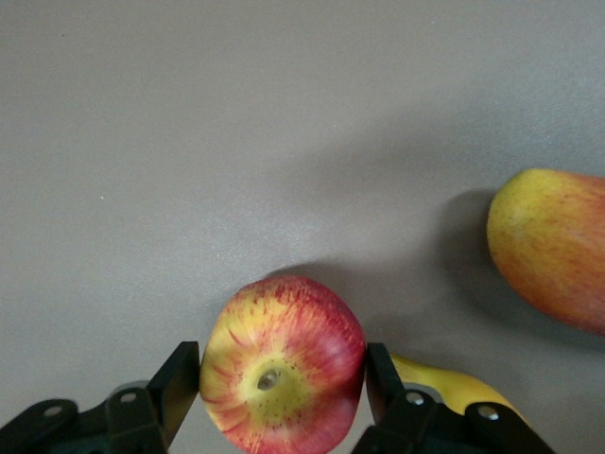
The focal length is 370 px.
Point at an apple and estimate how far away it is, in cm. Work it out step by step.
Pixel: (282, 369)
Opposite edges: (201, 365), (364, 365)
Apparent size = 364 - 201 = 163 px
Physical size ~ 6.4 cm
Distance from the camera = focal length * physical size / apparent size = 370 * 6.4 / 163 = 14.5 cm
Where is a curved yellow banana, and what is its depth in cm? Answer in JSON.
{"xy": [460, 390], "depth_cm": 16.8}
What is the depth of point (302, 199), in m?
0.195
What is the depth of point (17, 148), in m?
0.214
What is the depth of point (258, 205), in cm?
19.8
